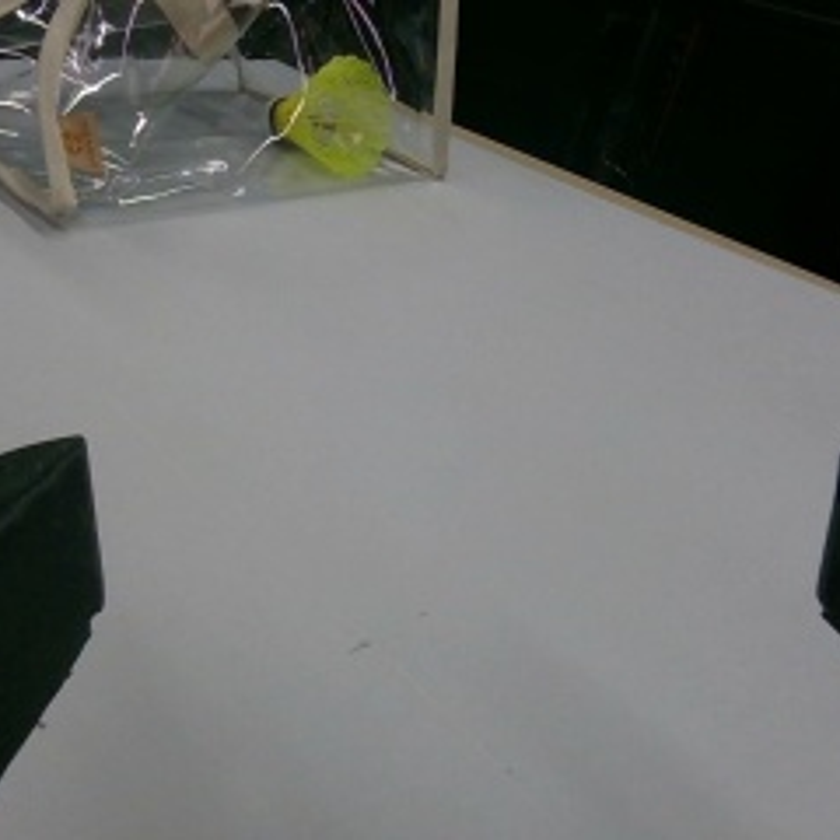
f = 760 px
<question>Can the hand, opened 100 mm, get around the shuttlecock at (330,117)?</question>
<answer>yes</answer>
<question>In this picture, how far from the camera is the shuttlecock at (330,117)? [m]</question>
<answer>About 0.457 m.</answer>
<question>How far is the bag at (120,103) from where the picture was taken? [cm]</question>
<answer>Approximately 40.6 cm.</answer>
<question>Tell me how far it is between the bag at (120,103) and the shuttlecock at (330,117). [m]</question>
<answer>Around 0.121 m, point to point.</answer>
